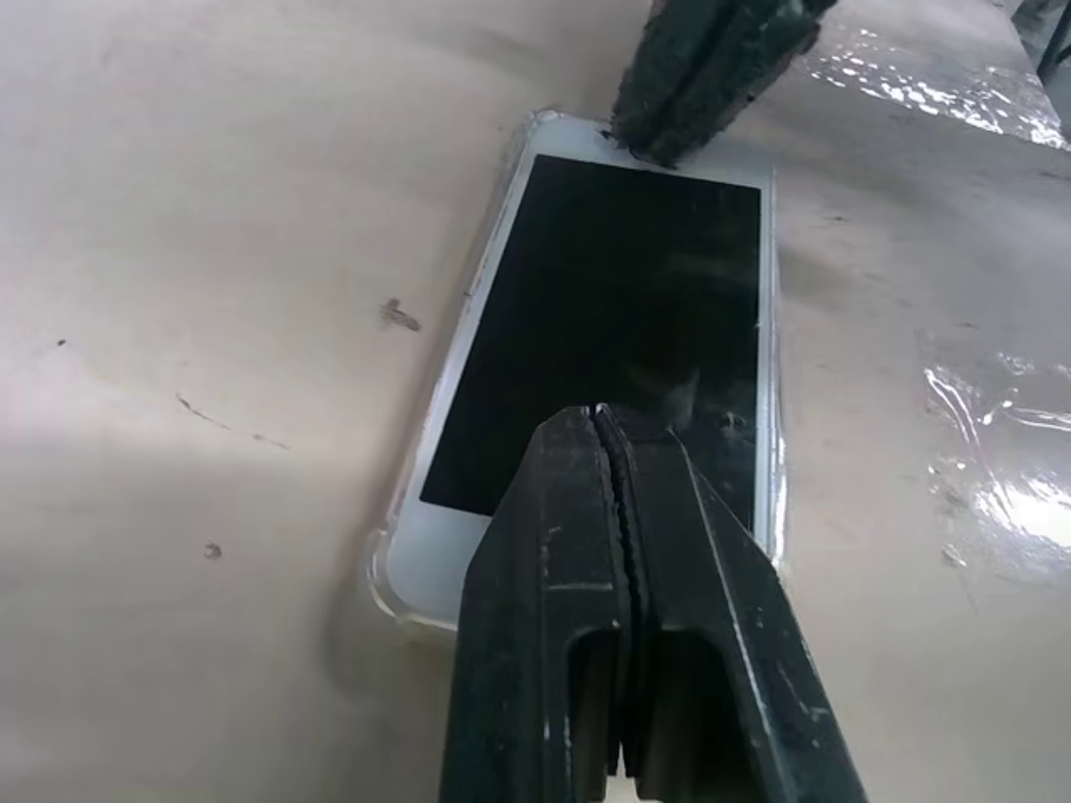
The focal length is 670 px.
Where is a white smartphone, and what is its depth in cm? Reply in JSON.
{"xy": [626, 280], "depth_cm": 13.1}
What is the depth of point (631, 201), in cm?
14.3
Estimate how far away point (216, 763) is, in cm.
7.8
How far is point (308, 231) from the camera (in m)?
0.13
